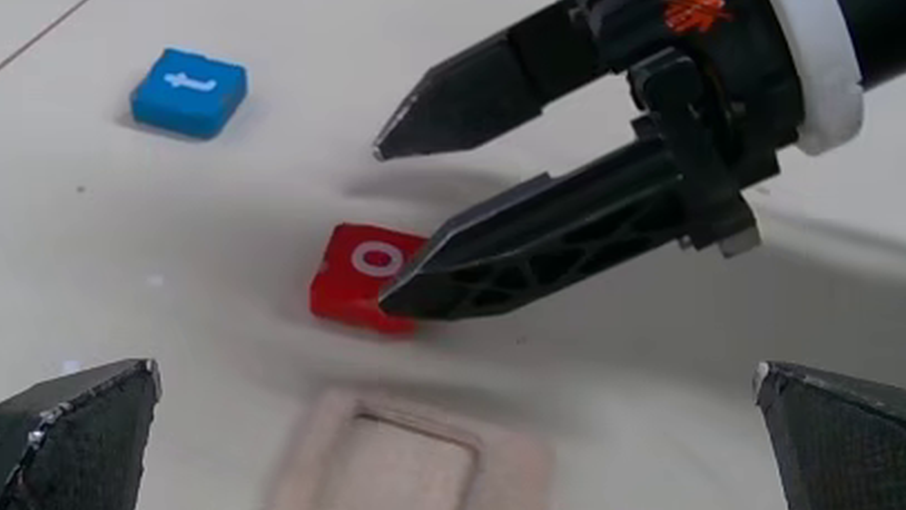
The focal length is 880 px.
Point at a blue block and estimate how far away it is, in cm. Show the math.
Location: (188, 96)
Edges: (143, 81), (237, 108)
Span in pixels = sqrt((237 - 143)^2 + (108 - 81)^2) = 98 px
Actual span: about 3.2 cm
Distance from the camera = focal length * actual span / span in pixels = 880 * 3.2 / 98 = 28.7 cm
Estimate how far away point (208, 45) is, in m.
0.320
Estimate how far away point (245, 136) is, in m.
0.285
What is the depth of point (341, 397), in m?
0.219
